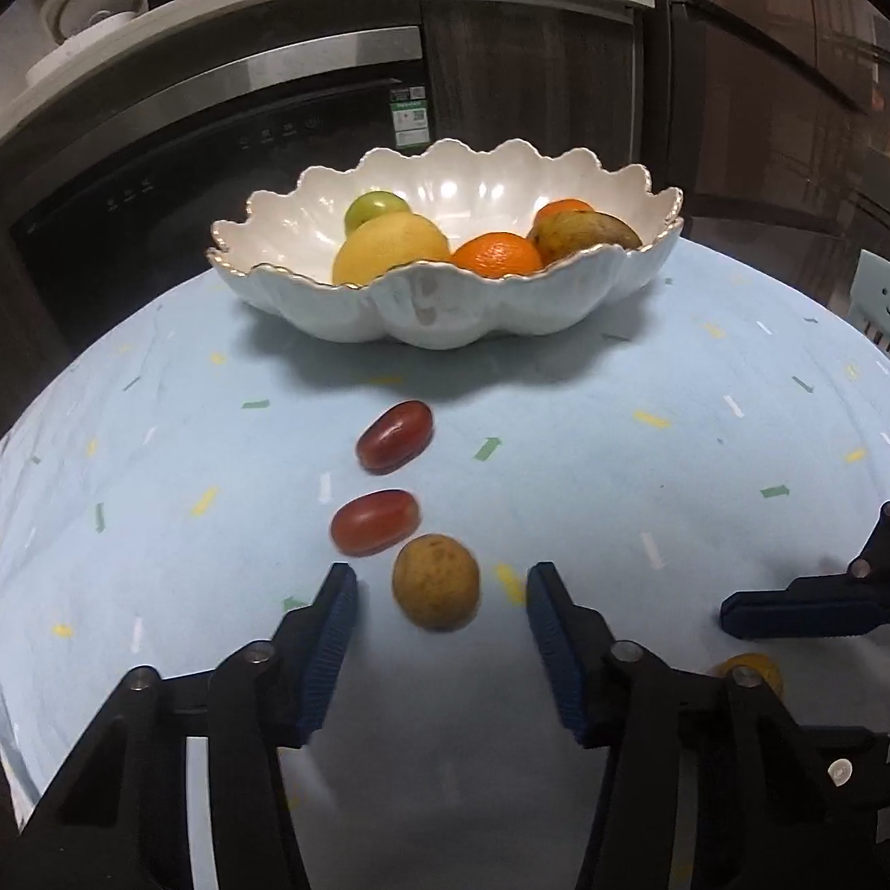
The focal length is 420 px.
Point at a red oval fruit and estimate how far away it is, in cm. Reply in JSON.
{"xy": [396, 437], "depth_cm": 15.4}
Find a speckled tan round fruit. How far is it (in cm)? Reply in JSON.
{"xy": [437, 582], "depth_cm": 10.7}
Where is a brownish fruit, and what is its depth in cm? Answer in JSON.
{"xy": [584, 230], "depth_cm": 15.5}
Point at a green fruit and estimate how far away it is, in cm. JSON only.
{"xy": [375, 204], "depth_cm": 23.3}
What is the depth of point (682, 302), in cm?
21.9
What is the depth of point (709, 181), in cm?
41.6
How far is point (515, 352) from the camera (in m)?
0.198
